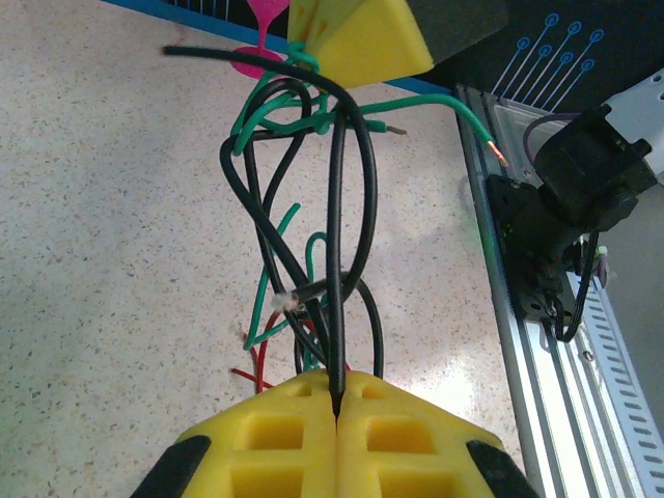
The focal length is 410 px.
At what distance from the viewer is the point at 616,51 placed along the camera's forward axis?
1.917 feet

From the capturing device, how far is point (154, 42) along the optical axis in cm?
50.3

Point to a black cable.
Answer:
(337, 259)

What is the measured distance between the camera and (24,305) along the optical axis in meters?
0.278

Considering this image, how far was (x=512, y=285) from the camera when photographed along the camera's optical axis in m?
0.401

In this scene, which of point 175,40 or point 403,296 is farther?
point 175,40

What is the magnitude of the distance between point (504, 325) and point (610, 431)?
0.384 ft

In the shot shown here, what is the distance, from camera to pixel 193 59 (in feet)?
1.642

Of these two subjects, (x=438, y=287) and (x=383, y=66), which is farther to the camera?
(x=438, y=287)

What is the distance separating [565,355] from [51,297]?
1.420 ft

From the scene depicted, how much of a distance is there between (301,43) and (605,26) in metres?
0.633

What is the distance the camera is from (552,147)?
36.3 centimetres

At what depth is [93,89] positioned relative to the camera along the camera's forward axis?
1.388ft

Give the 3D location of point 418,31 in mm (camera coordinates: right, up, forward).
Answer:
(25, 64, 118)

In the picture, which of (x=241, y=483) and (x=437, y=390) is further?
(x=437, y=390)

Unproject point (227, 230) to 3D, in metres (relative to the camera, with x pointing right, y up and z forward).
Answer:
(-0.093, 0.016, 0.360)

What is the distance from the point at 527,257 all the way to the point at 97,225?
1.339ft

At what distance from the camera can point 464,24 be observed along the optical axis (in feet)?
0.408
